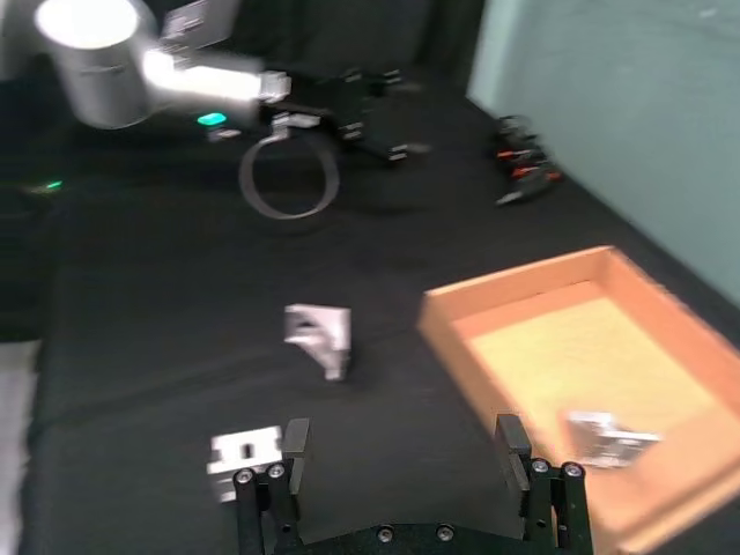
**Question:** Which is further into the scene, the surface at [627, 209] or the surface at [657, 412]?
A. the surface at [627, 209]
B. the surface at [657, 412]
**Answer:** A

**Question:** For the surface at [101, 59] and the surface at [689, 101], which is farther from the camera?
A. the surface at [101, 59]
B. the surface at [689, 101]
**Answer:** B

**Question:** Which is the closer of the two, the surface at [420, 261] or the surface at [224, 512]?
A. the surface at [420, 261]
B. the surface at [224, 512]
**Answer:** B

**Question:** Tell me the distance from the viewpoint to the surface at [696, 384].
A. 63.0cm
B. 37.0cm
**Answer:** B

**Question:** How much is the distance from the surface at [657, 412] to the surface at [689, 101]?
A. 13.4cm
B. 60.8cm
C. 6.3cm
D. 28.6cm
**Answer:** B

